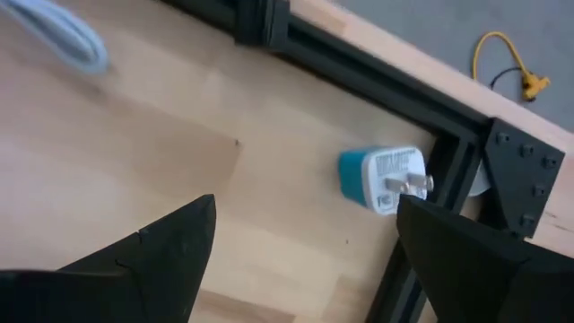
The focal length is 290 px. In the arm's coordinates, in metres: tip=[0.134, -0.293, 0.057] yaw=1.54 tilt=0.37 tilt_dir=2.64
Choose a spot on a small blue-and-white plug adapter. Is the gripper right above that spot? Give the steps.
Small blue-and-white plug adapter: at (384, 179)
Where the gripper would land: (284, 187)
Error right in the picture ≈ 0.044 m
Error up in the picture ≈ 0.007 m
Picture right, in the arm's axes = (cos(yaw), sin(yaw)) = (cos(1.54), sin(1.54)) = (0.031, 1.000)
Picture up, in the arm's axes = (-sin(yaw), cos(yaw)) = (-1.000, 0.031)
Move = error right · picture right + error up · picture up = 0.044 · (0.031, 1.000) + 0.007 · (-1.000, 0.031) = (-0.006, 0.044) m
Target = tip + move = (0.134, -0.293) + (-0.006, 0.044) = (0.128, -0.249) m
Distance to move = √((-0.006)² + 0.044²) = 0.044 m
Lined up (within 0.02 m)? 0.044 ≥ 0.02, so no
